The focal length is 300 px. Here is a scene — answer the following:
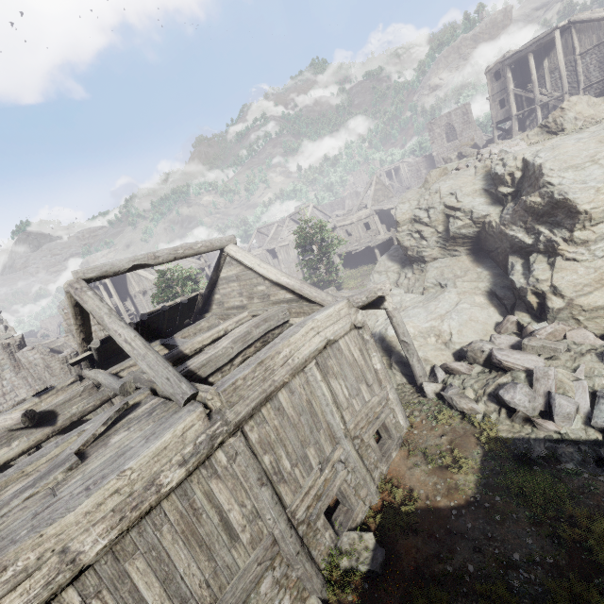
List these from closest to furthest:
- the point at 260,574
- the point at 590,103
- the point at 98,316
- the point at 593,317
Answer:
1. the point at 260,574
2. the point at 98,316
3. the point at 593,317
4. the point at 590,103

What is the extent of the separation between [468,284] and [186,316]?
13.0 m

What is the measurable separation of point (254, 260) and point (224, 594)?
8129 millimetres

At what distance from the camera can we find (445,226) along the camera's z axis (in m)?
15.2

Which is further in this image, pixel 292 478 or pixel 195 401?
pixel 292 478

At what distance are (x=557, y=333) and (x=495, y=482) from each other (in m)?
5.21

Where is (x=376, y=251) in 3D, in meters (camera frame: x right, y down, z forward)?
(7.53, -5.13, 30.69)

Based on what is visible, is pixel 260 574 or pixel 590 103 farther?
pixel 590 103

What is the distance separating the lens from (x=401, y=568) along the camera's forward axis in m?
6.41

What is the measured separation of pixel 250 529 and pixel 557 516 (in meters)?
6.10

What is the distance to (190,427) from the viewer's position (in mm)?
5062

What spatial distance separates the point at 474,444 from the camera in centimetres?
832

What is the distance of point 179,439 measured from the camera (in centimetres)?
492

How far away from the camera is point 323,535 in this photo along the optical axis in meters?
6.70

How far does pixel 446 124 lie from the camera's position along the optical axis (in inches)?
1822

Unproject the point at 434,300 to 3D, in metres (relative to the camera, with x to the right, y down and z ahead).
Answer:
(6.15, -0.07, 14.00)

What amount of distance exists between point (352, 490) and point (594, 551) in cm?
447

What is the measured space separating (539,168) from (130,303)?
118 ft

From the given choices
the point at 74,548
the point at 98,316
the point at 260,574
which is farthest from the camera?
the point at 98,316

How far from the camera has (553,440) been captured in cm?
730

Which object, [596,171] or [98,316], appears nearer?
[98,316]

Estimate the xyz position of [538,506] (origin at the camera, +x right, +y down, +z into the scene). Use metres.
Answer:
(4.97, 4.29, 6.35)

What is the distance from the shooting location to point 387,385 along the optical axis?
29.9 ft
